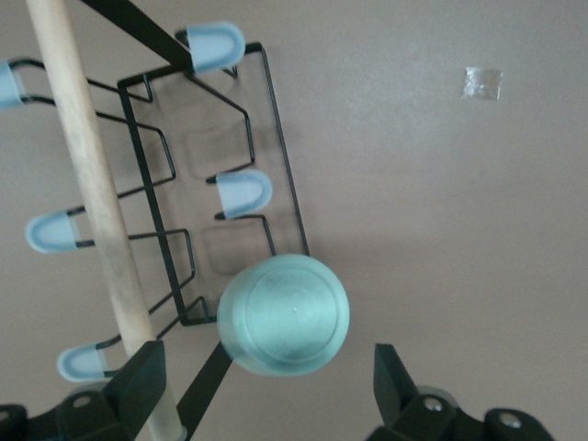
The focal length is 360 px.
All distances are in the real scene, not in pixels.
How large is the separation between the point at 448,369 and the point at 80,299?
1.176 ft

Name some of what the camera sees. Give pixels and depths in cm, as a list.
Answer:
- grey-green cup (282, 315): 20.4 cm

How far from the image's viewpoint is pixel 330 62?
0.296 m

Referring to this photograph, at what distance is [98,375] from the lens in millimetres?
185

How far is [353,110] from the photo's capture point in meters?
0.300

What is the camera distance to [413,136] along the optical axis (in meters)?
0.298

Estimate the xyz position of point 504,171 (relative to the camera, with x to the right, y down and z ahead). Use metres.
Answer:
(0.174, -0.042, 0.295)

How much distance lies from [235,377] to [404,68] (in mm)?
319

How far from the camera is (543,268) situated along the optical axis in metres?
0.303

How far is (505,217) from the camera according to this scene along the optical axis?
0.300 meters

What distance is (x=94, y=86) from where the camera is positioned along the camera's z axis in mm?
318

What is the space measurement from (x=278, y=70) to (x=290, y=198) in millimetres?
110

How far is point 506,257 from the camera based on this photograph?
0.998 ft

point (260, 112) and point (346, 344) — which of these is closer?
point (260, 112)

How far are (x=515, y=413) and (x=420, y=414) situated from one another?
0.084 ft

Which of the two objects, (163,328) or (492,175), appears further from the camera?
(163,328)

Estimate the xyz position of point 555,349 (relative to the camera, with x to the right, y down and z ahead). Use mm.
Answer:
(229, 113, 311)

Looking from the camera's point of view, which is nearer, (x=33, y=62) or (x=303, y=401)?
(x=33, y=62)
